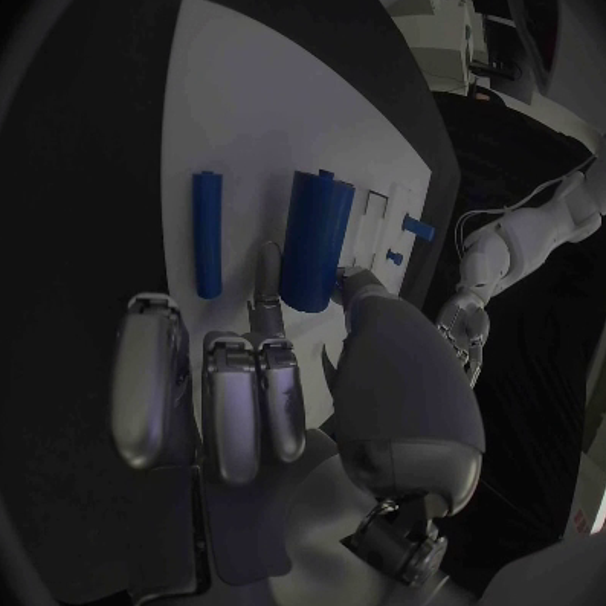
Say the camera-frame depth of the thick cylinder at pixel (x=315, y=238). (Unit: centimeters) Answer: 10.2 cm.
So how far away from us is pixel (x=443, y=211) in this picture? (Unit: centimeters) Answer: 45.9 cm.
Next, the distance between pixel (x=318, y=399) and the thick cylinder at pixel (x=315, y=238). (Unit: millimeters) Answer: 226 mm.
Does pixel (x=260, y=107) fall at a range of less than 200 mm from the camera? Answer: Yes.
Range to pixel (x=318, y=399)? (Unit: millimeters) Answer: 282 mm.
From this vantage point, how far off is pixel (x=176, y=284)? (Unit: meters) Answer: 0.099 m.
